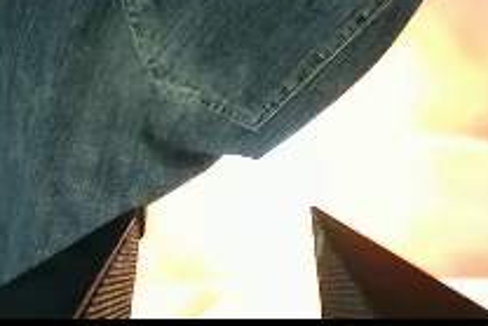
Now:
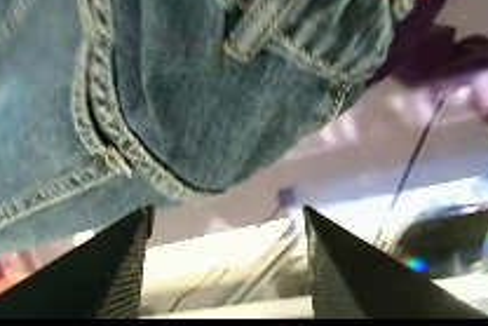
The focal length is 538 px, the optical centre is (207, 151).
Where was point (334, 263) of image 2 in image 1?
on the gripper
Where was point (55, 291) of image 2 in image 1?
on the gripper
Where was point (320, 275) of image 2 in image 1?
on the gripper
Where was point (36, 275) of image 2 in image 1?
on the gripper
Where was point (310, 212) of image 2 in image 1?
on the gripper
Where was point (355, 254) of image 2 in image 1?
on the gripper
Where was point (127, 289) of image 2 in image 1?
on the gripper
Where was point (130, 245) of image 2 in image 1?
on the gripper
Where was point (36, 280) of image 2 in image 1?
on the gripper
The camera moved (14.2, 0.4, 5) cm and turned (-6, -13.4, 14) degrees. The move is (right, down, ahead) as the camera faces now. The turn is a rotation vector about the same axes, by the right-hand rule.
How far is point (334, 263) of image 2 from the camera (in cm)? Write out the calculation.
In image 1: it moves with the camera, so can't triangulate
Depth ≈ 13.2 cm
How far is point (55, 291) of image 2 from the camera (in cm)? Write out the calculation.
In image 1: it moves with the camera, so can't triangulate
Depth ≈ 10.8 cm
